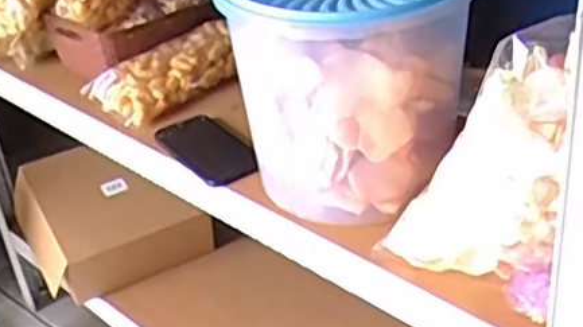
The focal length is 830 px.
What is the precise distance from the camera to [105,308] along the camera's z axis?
1.375m

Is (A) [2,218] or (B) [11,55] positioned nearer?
(B) [11,55]

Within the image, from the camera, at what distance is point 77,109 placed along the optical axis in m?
1.133

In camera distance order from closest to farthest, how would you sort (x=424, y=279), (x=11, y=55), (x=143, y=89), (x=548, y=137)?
(x=548, y=137) → (x=424, y=279) → (x=143, y=89) → (x=11, y=55)

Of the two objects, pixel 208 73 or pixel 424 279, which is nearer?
pixel 424 279

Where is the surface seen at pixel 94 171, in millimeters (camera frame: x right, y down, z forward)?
(-328, 14, 1390)

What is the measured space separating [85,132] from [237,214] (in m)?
0.301

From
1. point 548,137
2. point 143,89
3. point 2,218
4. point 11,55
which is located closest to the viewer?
point 548,137

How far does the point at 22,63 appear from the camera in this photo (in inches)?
48.80

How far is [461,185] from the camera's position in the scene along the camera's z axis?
2.218 ft

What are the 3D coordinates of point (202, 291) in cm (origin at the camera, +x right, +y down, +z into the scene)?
(-14.2, 20.4, 132.4)

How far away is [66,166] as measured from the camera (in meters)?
1.400

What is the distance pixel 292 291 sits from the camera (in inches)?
48.31

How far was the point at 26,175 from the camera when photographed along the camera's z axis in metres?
1.420

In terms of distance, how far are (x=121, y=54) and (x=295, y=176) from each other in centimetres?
40.0

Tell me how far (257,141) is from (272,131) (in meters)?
0.029

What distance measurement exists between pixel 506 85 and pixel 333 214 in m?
0.309

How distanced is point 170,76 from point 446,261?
0.515 meters

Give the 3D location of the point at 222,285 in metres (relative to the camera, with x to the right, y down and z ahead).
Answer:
(-0.109, 0.194, 1.311)

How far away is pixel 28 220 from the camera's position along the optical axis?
1.443 meters

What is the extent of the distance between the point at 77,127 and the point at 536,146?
0.722 metres

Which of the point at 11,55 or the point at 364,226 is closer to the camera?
the point at 364,226

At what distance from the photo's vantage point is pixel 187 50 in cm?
115.6
